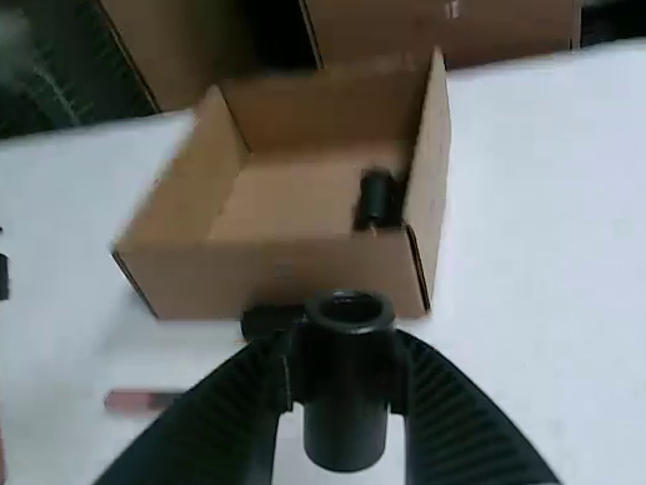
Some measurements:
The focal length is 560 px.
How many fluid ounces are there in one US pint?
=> There are 16 US fluid ounces in one US pint.
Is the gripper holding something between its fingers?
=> Yes, it is.
Work out how far the point located at [347, 396] is from the camera's viewpoint. Answer in centimeters. Just the number.
=> 12.5
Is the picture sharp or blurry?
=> Rather blurry.
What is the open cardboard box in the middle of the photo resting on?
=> A white surface.
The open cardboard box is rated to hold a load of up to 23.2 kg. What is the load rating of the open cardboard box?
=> The open cardboard box is rated to hold up to 23.2 kg.
What's the additional depth of the surface at [630, 35] compared with the surface at [441, 36] in centimeters? Just the number.
=> 61.1
